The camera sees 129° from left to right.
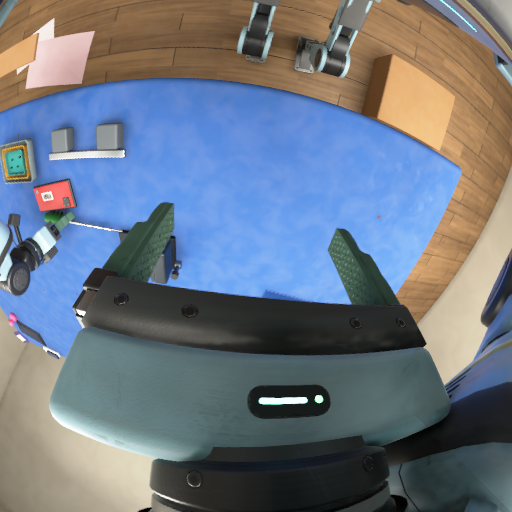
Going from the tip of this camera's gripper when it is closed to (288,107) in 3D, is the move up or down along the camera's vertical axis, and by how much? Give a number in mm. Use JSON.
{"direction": "up", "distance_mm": 236}

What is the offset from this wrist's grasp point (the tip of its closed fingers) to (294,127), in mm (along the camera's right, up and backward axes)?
(68, 207, -201)

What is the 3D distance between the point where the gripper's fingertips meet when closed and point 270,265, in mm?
388

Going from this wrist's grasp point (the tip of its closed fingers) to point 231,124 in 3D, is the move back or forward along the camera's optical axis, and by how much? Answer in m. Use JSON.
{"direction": "forward", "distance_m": 0.196}

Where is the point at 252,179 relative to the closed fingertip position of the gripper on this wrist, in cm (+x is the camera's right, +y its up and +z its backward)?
(-0.7, 12.4, -26.0)

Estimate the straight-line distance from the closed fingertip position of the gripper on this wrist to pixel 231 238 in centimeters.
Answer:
34.2

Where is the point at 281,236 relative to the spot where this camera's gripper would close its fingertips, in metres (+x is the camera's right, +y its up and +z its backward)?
(0.055, 0.023, -0.337)

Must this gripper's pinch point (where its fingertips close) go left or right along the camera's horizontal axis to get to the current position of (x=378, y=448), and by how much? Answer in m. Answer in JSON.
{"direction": "right", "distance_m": 0.027}

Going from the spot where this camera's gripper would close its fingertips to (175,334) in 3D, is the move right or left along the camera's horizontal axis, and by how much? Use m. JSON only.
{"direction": "left", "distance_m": 0.020}

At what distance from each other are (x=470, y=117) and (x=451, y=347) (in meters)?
2.006

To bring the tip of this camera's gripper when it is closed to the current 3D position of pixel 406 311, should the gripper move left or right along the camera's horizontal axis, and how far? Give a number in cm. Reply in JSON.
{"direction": "right", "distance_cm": 5.8}

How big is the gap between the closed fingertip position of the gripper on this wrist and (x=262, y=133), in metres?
0.285

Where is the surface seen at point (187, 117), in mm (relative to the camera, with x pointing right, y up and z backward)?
(-120, 242, -335)

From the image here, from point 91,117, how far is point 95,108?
21 mm

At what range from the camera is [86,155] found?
13.46 inches

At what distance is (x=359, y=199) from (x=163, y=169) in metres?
0.401

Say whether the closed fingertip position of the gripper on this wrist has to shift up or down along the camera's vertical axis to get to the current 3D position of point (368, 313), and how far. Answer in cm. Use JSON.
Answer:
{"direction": "down", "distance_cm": 3.9}

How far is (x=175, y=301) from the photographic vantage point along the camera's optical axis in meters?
0.060

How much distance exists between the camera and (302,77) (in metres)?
0.824

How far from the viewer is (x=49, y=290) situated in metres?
0.587
